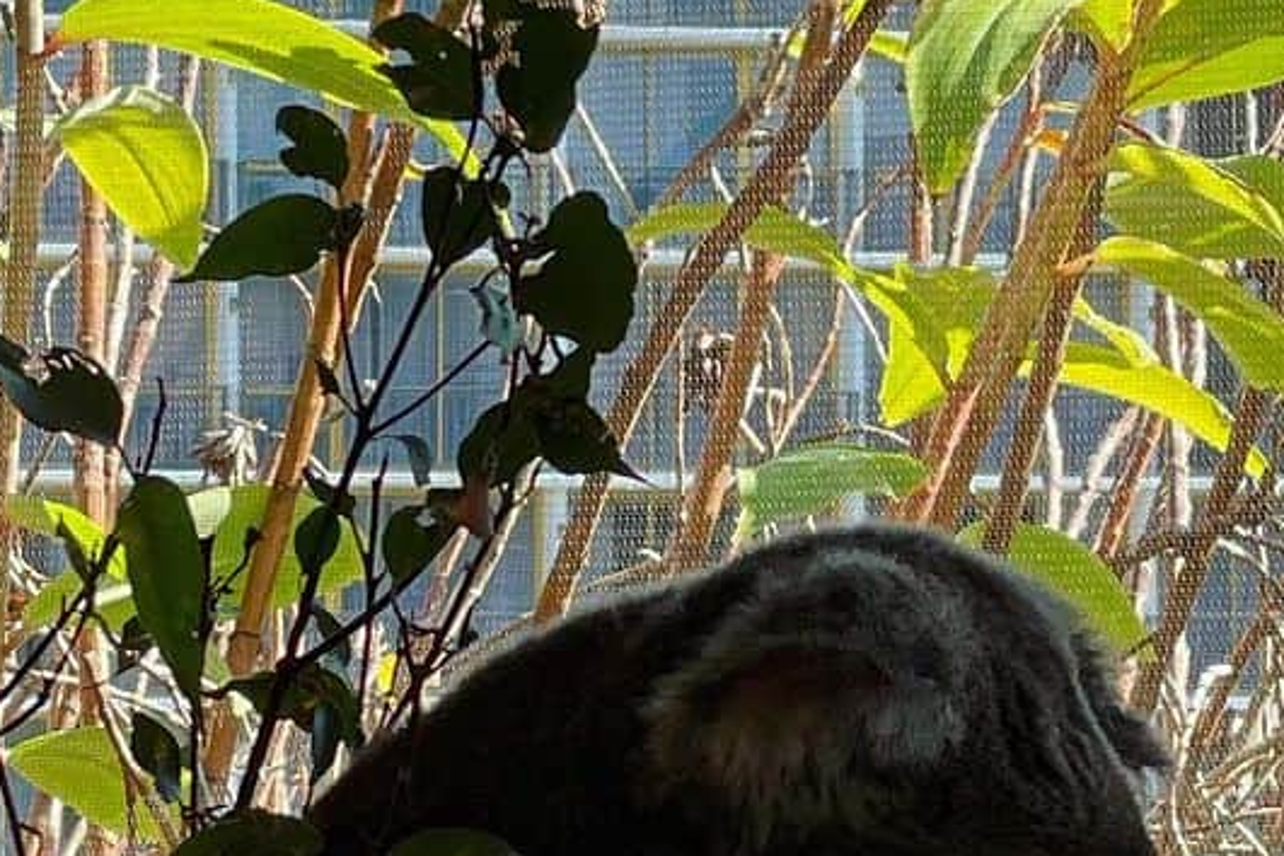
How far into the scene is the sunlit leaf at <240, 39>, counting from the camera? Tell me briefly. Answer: In this image, the depth of the sunlit leaf at <240, 39> is roughly 236.8 cm.
